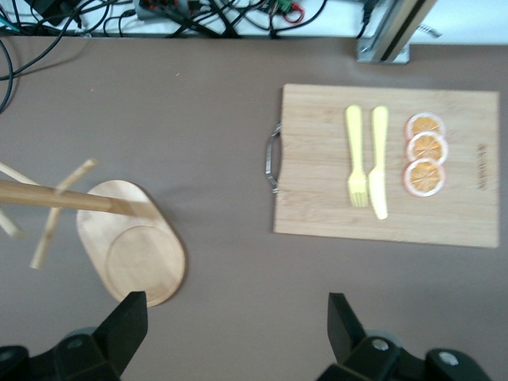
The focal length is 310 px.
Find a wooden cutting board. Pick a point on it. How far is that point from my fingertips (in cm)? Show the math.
Where the fingertips would meet: pixel (237, 310), depth: about 16.4 cm
Wooden cutting board: pixel (459, 216), depth: about 45.3 cm
Ahead = object depth - fingertip depth = 45.3 - 16.4 = 28.9 cm
Right of the fingertips: about 31.1 cm
Down from the fingertips: about -2.9 cm
Total distance = sqrt(ahead^2 + right^2 + down^2) = sqrt(28.9^2 + 31.1^2 + (-2.9)^2) = 42.6 cm
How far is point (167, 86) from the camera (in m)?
0.527
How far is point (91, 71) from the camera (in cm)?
54.1
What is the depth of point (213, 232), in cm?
49.4
